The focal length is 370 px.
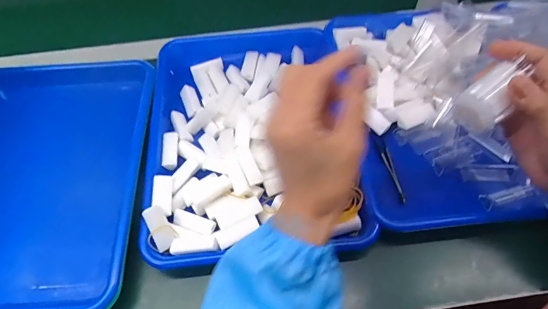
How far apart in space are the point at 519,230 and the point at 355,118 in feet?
0.842

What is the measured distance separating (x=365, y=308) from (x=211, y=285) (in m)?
0.313

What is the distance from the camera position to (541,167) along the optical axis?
1.078ft

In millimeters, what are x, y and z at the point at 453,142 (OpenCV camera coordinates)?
(210, -14, 432)

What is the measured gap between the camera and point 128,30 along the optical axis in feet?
5.549

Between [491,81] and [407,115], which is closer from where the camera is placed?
[491,81]

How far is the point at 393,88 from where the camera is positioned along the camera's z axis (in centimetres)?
46.2

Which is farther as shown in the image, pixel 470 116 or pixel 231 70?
pixel 231 70

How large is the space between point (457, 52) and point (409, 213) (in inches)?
8.96

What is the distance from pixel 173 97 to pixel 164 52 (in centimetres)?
6.7

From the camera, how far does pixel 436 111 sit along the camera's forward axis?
44.7 centimetres

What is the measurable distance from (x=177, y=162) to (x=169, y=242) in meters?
0.102

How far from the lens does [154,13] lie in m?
1.577

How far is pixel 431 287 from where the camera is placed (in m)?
0.518

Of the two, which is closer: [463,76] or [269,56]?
[463,76]

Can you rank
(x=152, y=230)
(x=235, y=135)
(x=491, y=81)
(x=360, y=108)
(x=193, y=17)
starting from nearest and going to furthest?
1. (x=360, y=108)
2. (x=491, y=81)
3. (x=152, y=230)
4. (x=235, y=135)
5. (x=193, y=17)

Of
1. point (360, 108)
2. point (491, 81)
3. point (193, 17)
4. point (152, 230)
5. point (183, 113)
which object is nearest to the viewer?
point (360, 108)

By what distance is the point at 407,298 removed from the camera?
1.716 ft

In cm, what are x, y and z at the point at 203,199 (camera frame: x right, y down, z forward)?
(-7.7, 5.0, 40.4)

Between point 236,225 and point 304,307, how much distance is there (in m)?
0.134

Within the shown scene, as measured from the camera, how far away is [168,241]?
37.9 centimetres

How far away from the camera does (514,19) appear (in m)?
0.461

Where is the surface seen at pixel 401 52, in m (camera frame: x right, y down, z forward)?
(0.174, -0.139, 0.503)
